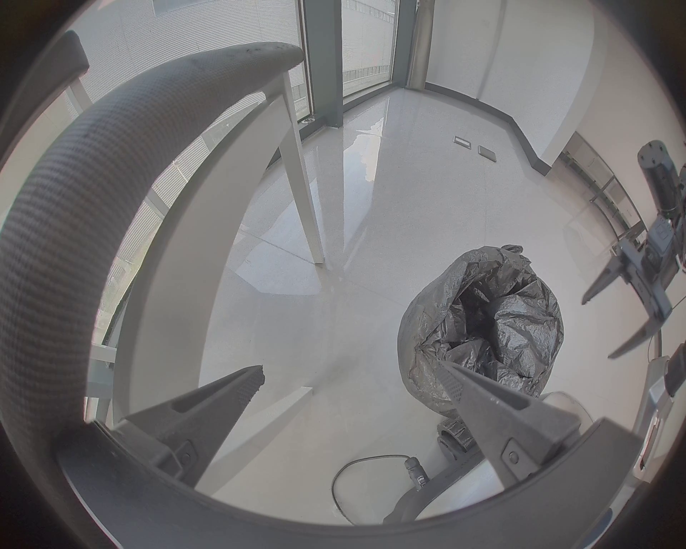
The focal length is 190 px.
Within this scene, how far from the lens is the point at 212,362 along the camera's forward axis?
1.249 ft

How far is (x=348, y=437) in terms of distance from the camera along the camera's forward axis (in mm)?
321

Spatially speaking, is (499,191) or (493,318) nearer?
(493,318)

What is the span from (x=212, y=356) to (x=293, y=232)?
1.353 feet

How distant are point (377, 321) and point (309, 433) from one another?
30.2 cm

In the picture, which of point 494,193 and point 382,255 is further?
point 494,193

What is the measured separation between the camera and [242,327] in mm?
423

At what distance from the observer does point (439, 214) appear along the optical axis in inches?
22.70

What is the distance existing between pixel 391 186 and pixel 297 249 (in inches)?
16.43

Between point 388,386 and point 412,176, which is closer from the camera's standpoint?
point 388,386

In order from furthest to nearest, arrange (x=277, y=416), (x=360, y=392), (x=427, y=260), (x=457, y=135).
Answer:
1. (x=457, y=135)
2. (x=427, y=260)
3. (x=360, y=392)
4. (x=277, y=416)

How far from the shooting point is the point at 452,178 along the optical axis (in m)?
0.67

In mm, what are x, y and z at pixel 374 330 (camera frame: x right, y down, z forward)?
(75, 130, 425)

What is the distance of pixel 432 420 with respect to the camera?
0.33 metres

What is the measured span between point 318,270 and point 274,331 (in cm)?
19.3

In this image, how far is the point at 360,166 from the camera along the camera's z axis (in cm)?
68.6

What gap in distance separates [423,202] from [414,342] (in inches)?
21.95

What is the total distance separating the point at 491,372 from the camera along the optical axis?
6.82 inches

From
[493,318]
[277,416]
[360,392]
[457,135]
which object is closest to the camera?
[277,416]

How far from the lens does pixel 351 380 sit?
0.38 meters

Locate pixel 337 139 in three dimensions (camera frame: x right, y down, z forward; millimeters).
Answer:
(-30, -671, 786)

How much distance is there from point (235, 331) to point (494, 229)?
900 millimetres

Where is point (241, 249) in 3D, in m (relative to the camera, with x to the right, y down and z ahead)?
(-0.311, -0.079, 0.518)
